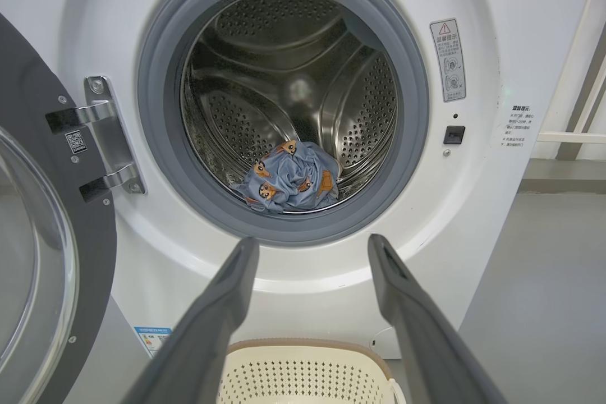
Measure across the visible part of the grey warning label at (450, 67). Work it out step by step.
Actual span ≈ 8.2 cm
Endpoints: (442, 21), (457, 100)
Apparent span = sqrt((457 - 442)^2 + (100 - 21)^2) = 80 px
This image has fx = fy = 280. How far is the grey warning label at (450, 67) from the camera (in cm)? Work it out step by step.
Depth = focal length * actual span / apparent span = 280 * 8.2 / 80 = 28.7 cm
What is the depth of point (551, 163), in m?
1.297
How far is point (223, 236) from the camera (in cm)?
38.5
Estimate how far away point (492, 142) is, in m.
0.307
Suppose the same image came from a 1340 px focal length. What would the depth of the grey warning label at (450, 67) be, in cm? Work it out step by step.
Depth = focal length * actual span / apparent span = 1340 * 8.2 / 80 = 137.3 cm
